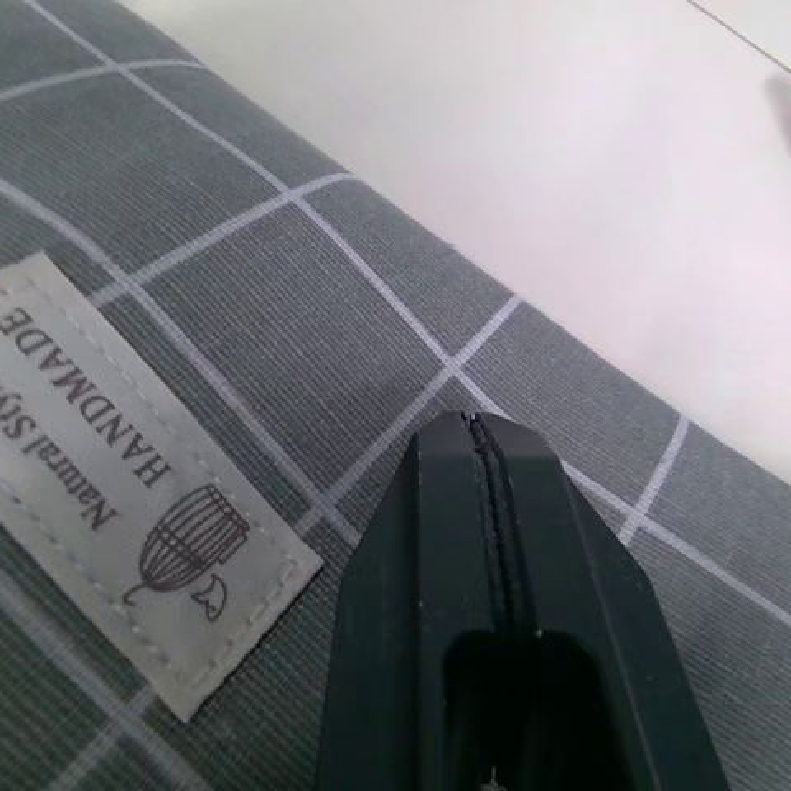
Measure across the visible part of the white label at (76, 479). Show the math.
Physical size ≈ 2.6 cm
Edges: (15, 538), (170, 392)
Size in the image = √((170 - 15)² + (538 - 392)²) = 213 px
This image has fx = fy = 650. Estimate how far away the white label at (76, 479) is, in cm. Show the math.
Distance = focal length × physical size / size in the image = 650 × 2.6 / 213 = 7.9 cm
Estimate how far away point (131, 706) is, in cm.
7.3
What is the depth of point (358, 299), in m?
0.109
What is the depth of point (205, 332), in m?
0.096
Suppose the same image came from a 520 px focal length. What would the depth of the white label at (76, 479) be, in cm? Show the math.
Distance = focal length × physical size / size in the image = 520 × 2.6 / 213 = 6.3 cm
